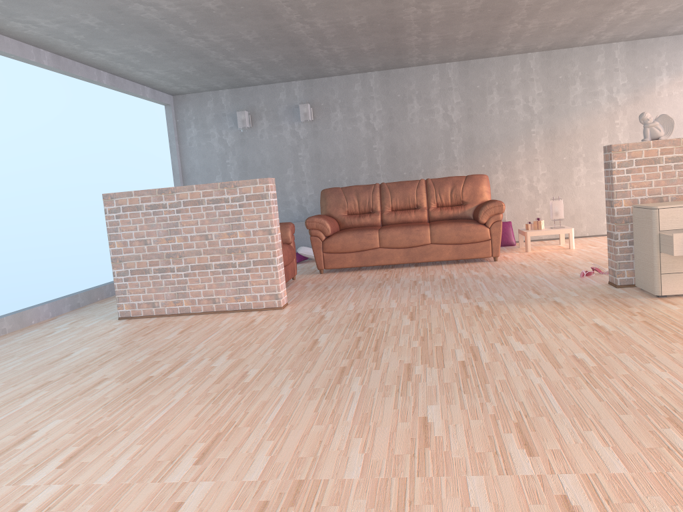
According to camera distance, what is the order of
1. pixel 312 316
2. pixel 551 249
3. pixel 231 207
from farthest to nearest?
pixel 551 249 > pixel 231 207 > pixel 312 316

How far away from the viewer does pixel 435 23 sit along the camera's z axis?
5888 mm

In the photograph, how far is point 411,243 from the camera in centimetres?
645

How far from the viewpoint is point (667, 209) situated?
3.86 m

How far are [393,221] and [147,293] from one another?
3175 millimetres

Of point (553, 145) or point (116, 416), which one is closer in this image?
point (116, 416)

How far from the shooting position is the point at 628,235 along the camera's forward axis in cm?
434

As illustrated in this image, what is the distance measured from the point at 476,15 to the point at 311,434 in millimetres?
4835

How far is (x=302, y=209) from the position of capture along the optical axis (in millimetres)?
8362

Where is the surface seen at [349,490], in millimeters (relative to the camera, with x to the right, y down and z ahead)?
(25, 705, 1779)

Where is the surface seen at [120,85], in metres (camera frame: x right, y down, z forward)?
(-2.60, -2.00, 6.95)

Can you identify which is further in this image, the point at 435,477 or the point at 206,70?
the point at 206,70

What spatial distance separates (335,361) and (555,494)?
5.35 feet

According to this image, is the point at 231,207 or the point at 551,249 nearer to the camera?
the point at 231,207

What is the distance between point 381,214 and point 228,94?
2911 mm

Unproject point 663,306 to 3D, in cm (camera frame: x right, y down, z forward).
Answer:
(202, 32, 371)

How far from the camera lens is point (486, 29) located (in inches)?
248

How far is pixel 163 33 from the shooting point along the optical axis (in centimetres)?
539

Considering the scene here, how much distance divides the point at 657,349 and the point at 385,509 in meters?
1.87

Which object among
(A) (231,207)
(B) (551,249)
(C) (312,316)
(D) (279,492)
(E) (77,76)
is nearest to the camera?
(D) (279,492)

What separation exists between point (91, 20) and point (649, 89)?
6.58 meters

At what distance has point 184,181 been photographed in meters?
8.54

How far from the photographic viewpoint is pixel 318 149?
8.23 m
